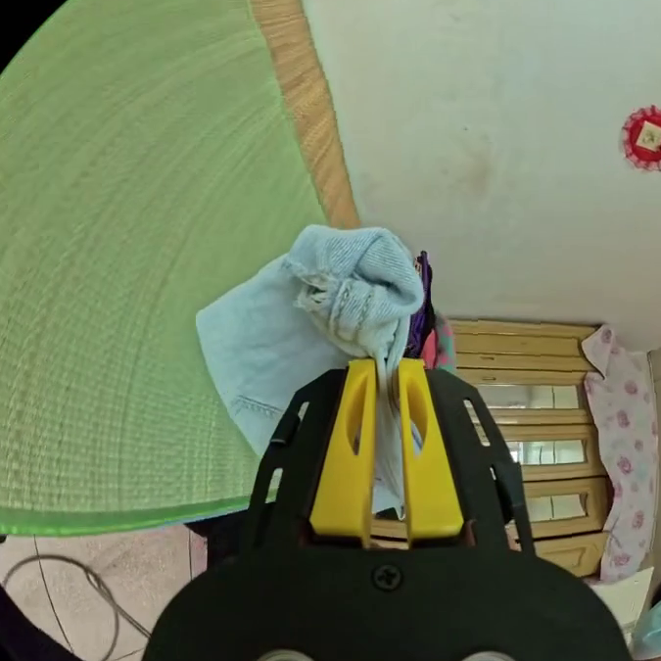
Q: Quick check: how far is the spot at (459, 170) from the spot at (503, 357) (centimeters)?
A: approx. 199 cm
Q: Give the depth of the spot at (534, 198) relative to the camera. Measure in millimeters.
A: approx. 1245 mm
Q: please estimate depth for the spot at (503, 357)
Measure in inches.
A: approx. 96 in
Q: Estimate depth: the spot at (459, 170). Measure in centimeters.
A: approx. 126 cm
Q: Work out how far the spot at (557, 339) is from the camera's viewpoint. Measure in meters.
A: approx. 2.34 m
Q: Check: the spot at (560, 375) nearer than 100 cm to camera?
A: no
